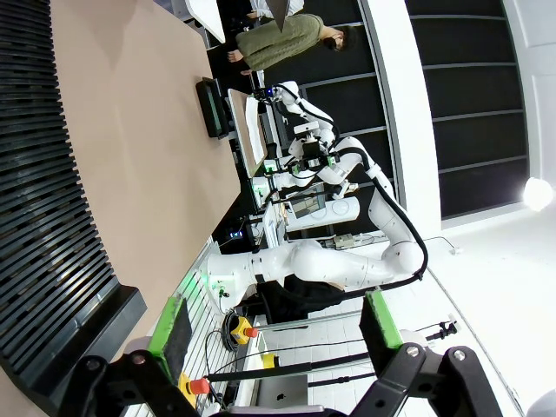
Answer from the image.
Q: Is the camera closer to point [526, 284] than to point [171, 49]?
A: no
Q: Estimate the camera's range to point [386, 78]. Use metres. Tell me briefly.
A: 4.14 metres or so.
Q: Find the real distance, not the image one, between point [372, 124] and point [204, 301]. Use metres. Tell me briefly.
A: approx 4.41 metres
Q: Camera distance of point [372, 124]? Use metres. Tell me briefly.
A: 4.66 metres or so.
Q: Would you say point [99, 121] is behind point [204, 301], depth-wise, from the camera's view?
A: no
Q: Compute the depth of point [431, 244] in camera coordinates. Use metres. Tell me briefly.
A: Point [431, 244] sits about 4.58 metres away.
